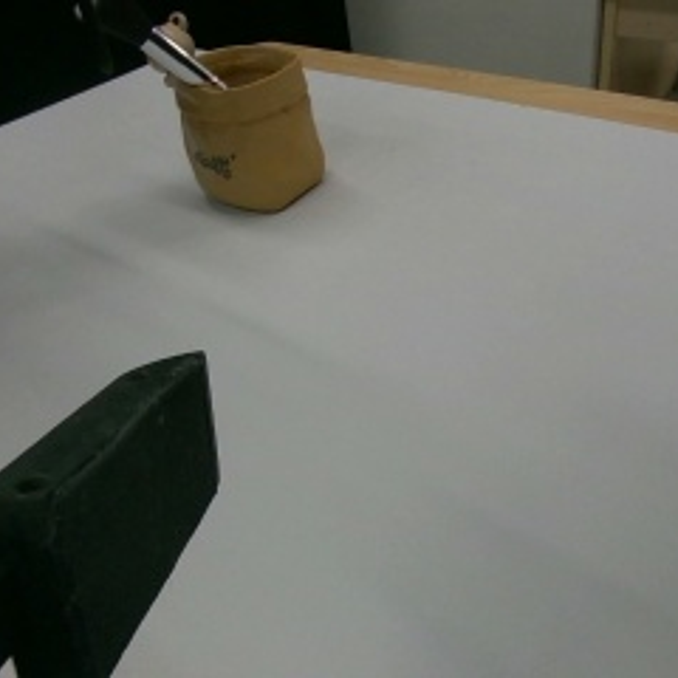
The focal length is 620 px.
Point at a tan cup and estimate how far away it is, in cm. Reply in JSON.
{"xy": [250, 139], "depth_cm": 34.5}
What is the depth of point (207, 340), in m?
0.29
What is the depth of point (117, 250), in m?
0.36
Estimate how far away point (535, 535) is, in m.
0.20
